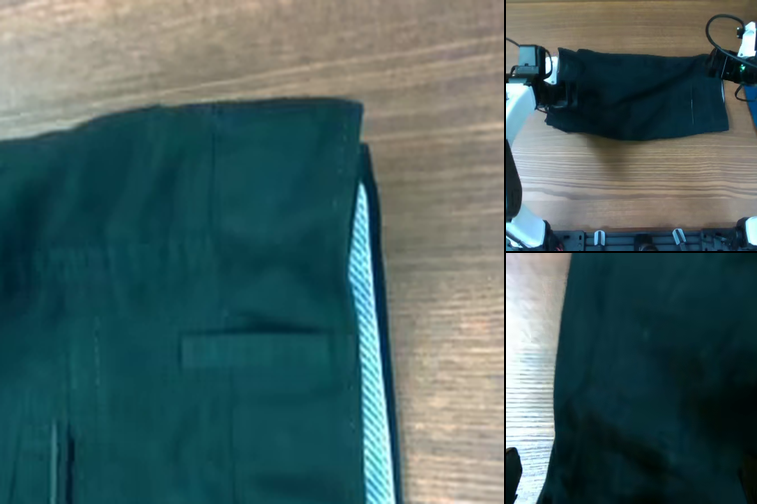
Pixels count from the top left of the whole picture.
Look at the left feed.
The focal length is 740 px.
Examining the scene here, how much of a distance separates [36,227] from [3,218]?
1.3 cm

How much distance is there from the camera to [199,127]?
0.782ft

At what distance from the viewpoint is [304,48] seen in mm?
255

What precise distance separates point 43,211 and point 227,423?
93 mm

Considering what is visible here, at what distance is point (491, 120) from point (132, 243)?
115 mm

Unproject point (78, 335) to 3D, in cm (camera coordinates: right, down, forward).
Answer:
(-5.9, 2.8, 24.3)

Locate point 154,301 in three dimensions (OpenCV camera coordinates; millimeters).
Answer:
(-32, 16, 239)

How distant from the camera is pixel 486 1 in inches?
9.86

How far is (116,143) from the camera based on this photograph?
24.1cm

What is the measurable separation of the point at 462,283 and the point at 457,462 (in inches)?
2.09

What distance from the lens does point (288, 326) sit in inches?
9.09

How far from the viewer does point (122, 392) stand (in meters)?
0.238

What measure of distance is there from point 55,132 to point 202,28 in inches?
2.45

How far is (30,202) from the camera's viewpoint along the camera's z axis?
0.244 m

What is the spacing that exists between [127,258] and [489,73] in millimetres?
124

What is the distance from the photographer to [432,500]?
9.06 inches

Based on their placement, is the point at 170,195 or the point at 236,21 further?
the point at 236,21

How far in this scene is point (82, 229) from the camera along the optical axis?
243mm

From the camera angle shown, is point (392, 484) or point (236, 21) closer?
point (392, 484)

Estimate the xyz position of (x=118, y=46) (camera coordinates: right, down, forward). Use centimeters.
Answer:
(-4.8, -7.4, 26.3)

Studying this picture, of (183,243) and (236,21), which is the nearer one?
(183,243)
